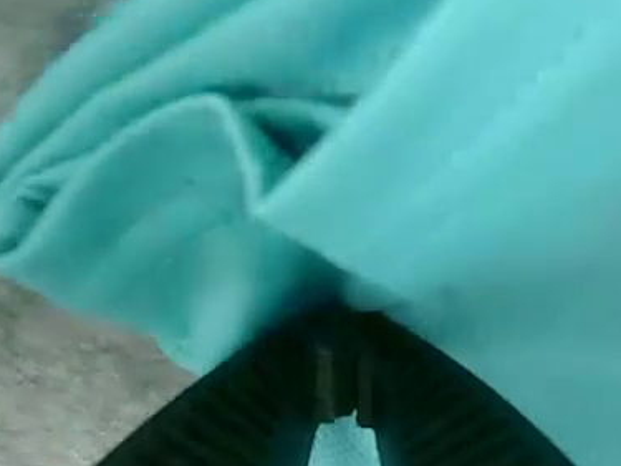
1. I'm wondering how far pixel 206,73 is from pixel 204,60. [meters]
Approximately 0.002 meters.
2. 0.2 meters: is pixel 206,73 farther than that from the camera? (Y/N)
N.
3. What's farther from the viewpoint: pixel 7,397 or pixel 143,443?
Pixel 7,397.
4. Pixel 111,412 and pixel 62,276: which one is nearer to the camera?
Pixel 62,276.
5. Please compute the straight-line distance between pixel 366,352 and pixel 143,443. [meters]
Approximately 0.036 meters.
